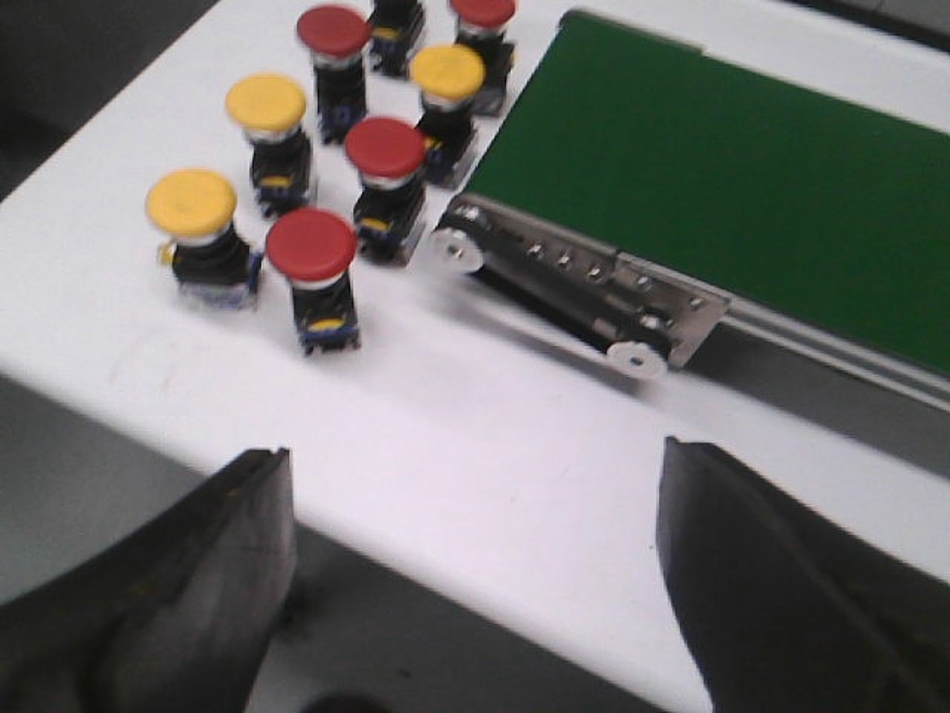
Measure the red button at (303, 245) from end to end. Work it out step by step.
True size ≈ 3.7 cm
Edge pixels: (266, 245), (355, 245)
Apparent size = 355 - 266 = 89 px
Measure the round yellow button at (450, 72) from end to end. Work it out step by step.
True size ≈ 3.8 cm
Edge pixels: (410, 72), (484, 72)
Apparent size = 484 - 410 = 74 px
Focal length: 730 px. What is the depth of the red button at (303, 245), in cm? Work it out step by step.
Depth = focal length * true size / apparent size = 730 * 3.7 / 89 = 30.3 cm
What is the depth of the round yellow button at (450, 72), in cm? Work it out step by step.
Depth = focal length * true size / apparent size = 730 * 3.8 / 74 = 37.5 cm
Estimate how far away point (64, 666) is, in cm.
6.0
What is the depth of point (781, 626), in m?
0.084
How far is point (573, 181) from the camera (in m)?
0.343
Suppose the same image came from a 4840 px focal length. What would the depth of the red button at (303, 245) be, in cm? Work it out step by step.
Depth = focal length * true size / apparent size = 4840 * 3.7 / 89 = 201.2 cm
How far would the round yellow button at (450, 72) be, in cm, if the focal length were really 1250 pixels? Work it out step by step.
Depth = focal length * true size / apparent size = 1250 * 3.8 / 74 = 64.2 cm
